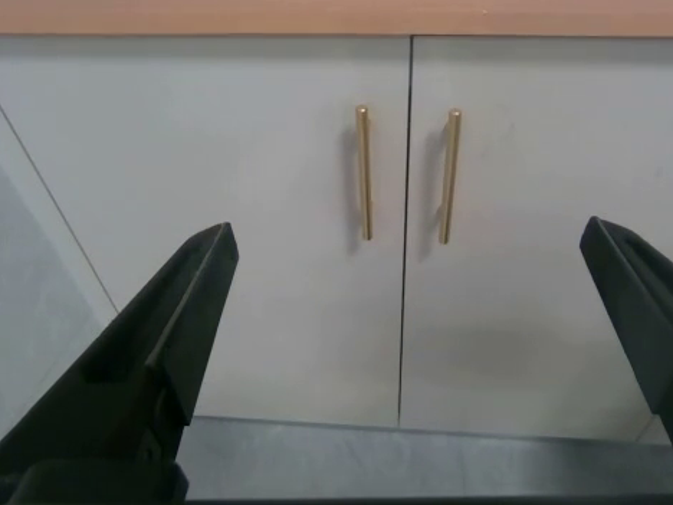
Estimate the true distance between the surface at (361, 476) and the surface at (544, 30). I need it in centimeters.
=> Roughly 77.8 cm in a straight line.
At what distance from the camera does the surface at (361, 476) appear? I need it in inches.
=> It's 33.4 in away.
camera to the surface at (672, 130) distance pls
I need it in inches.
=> Roughly 15.1 in from the viewpoint.
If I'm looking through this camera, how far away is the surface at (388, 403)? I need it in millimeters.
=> I'd estimate 732 mm.
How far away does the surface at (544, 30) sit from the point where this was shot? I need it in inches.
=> The depth is 13.0 in.
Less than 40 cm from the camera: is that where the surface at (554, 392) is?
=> no
